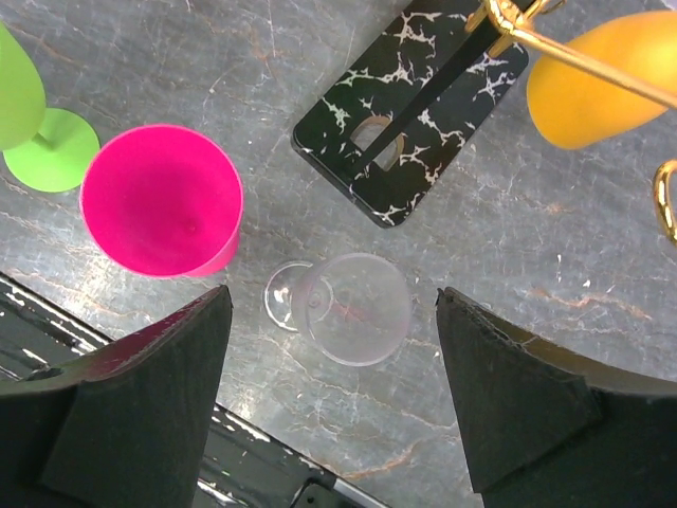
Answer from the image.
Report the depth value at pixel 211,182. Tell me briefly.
Roughly 28 cm.

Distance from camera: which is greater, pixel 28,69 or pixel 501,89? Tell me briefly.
Pixel 501,89, it's more distant.

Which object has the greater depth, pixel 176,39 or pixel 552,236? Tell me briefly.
Pixel 552,236 is deeper.

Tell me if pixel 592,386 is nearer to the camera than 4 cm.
No.

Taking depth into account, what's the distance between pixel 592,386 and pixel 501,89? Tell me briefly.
Roughly 45 cm in a straight line.

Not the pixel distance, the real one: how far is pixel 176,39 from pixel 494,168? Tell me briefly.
That's roughly 35 cm.

